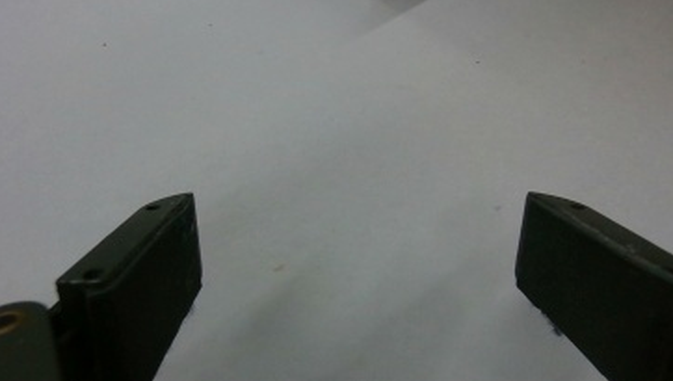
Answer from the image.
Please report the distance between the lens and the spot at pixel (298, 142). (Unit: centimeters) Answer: Approximately 15.8 cm.
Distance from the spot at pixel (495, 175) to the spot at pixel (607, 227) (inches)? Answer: About 2.7 in, straight-line.
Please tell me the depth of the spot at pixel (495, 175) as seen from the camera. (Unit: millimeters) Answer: Its depth is about 144 mm.
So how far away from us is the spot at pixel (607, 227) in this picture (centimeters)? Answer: Looks like 7.6 cm.
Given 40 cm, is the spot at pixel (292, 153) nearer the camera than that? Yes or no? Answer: yes
